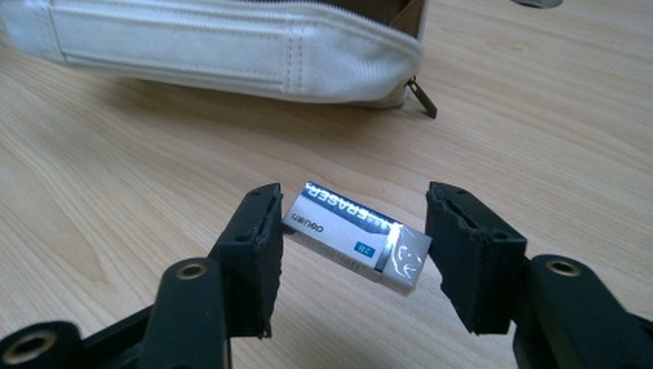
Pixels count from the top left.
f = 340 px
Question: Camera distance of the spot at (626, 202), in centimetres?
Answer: 17.5 centimetres

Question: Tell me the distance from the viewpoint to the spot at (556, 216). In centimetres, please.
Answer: 17.1 centimetres

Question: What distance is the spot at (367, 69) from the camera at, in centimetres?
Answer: 13.9 centimetres

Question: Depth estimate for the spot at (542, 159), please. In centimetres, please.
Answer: 19.3 centimetres

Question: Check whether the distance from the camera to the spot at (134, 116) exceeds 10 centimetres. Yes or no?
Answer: Yes

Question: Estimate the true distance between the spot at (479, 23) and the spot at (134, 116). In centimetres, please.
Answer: 28.3 centimetres

